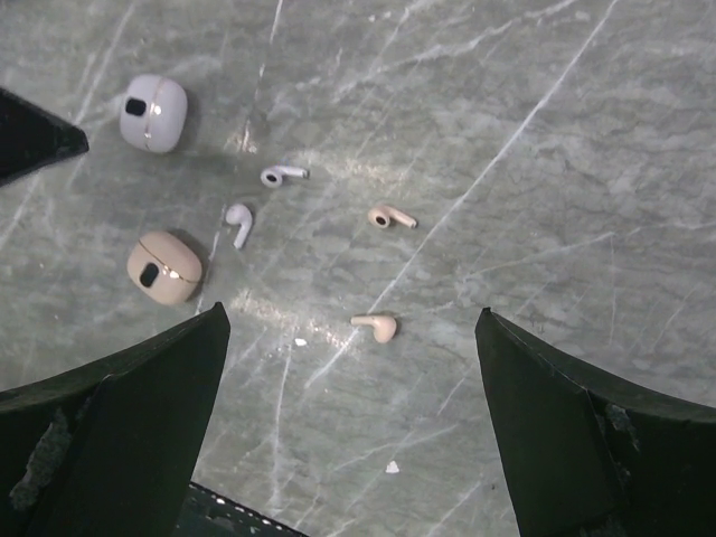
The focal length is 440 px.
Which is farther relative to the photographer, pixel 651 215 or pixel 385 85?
pixel 385 85

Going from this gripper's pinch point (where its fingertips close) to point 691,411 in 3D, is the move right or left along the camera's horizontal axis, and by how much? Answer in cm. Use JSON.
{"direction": "right", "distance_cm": 5.7}

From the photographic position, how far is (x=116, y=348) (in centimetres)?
34.6

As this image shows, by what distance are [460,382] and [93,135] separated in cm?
33.6

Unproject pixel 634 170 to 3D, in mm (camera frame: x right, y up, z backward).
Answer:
(162, 58, -263)

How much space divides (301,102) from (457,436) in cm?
25.1

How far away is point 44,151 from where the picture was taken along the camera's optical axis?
0.701 ft

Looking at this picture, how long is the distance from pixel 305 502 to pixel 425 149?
0.859ft

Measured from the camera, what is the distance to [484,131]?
28.1cm

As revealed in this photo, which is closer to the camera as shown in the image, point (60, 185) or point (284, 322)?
point (284, 322)

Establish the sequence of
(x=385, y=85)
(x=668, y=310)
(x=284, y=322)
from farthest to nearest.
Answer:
1. (x=284, y=322)
2. (x=385, y=85)
3. (x=668, y=310)

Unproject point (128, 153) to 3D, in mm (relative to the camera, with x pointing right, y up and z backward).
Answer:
(-185, 87, -340)

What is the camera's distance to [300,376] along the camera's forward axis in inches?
12.32

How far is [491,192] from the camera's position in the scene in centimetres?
28.1

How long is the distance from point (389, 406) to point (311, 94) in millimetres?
222

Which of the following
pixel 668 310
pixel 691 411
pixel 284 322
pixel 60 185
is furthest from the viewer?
pixel 60 185

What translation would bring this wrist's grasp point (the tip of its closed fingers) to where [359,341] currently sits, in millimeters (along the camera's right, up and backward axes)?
(1, -33, -153)

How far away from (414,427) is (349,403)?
0.155 feet

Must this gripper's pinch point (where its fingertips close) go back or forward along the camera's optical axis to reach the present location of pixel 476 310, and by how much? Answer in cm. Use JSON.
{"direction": "forward", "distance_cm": 13.6}

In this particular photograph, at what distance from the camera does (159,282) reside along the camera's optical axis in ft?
1.015

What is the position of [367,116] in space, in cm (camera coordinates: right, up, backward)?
(0.1, 10.1, -29.7)

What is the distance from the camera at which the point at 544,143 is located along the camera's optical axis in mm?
273

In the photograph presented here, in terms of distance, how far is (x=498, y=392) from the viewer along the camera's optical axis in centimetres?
12.5

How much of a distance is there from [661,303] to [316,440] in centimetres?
24.1

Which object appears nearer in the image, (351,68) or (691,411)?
(691,411)

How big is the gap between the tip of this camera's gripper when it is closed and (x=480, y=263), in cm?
15.7

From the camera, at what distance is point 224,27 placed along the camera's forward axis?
12.55 inches
